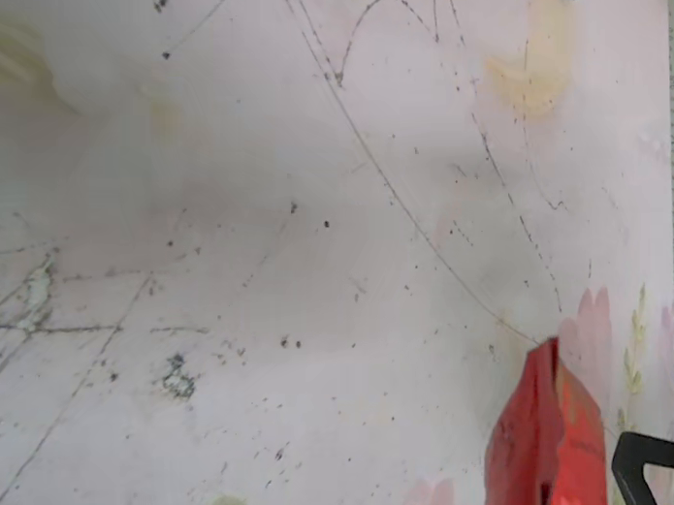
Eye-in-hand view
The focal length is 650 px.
Prompt: How much deeper does the spot at pixel x=637, y=222 sit in the image than the spot at pixel x=265, y=56? [inches]
Response: 11.9

Prompt: what depth is the spot at pixel x=567, y=317 at
[inches]
Response: 16.5

Prompt: How far is the spot at pixel x=232, y=346 from me, looking through this camera? [inches]
Response: 8.9

Prompt: Compute the depth difference, the spot at pixel x=407, y=475 minus the spot at pixel x=135, y=101. [inches]
Response: 3.6

Prompt: Along the viewing direction, how far away is the spot at pixel x=483, y=350? [inches]
Response: 13.3

Prompt: Not the pixel distance, the real one: how far is the spot at pixel x=135, y=101 from the spot at pixel x=483, y=350? [inches]
Response: 8.1

